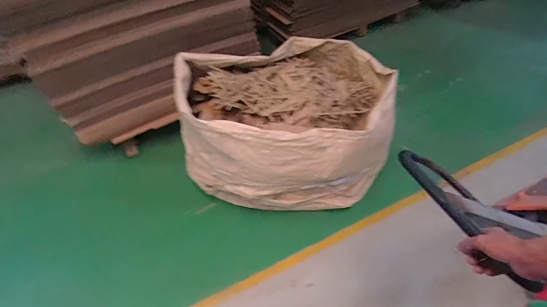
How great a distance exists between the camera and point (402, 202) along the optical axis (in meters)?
1.717

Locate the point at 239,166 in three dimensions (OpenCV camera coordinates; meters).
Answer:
(-0.159, 0.060, 1.494)

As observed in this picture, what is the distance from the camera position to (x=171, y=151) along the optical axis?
2213 millimetres

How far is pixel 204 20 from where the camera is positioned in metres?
1.980

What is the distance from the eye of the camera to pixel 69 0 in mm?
1971

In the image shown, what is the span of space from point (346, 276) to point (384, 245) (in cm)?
28.4

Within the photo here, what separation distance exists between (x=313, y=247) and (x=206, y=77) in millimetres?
1039

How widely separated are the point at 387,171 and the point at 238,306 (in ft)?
3.392

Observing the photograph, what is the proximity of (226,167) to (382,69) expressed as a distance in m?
1.054

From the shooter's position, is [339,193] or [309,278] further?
[339,193]

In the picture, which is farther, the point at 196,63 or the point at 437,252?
the point at 196,63

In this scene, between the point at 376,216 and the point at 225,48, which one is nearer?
the point at 376,216

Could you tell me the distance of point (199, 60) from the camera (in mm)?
1718

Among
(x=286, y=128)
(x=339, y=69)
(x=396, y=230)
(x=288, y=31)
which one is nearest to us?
(x=286, y=128)

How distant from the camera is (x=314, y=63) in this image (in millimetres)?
2054

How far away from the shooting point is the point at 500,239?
0.564 metres

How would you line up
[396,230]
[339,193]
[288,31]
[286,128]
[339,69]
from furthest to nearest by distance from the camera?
[288,31]
[339,69]
[339,193]
[396,230]
[286,128]

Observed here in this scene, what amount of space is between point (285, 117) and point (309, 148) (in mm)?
200

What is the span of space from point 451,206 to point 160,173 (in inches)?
77.17

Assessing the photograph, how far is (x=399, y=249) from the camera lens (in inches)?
62.87

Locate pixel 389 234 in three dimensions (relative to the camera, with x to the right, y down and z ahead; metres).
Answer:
(0.571, 0.399, 1.598)

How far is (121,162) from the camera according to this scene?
2.148m

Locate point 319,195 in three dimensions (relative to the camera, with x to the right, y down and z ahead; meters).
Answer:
(0.247, 0.226, 1.732)
